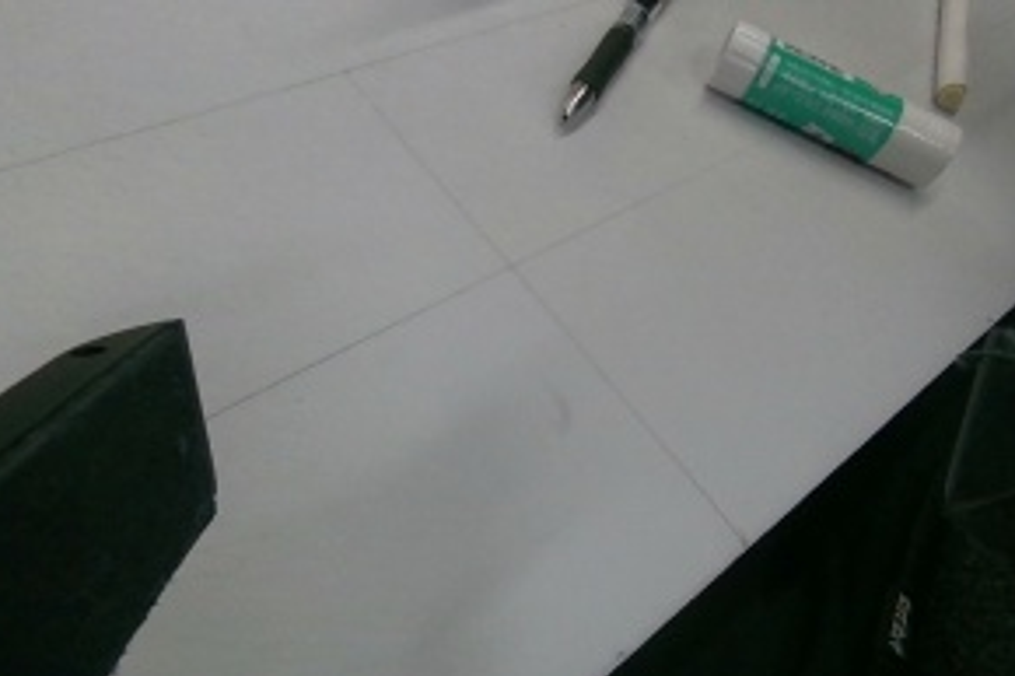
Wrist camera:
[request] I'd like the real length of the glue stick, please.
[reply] 0.093 m
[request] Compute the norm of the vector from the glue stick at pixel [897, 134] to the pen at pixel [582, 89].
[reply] 0.121 m
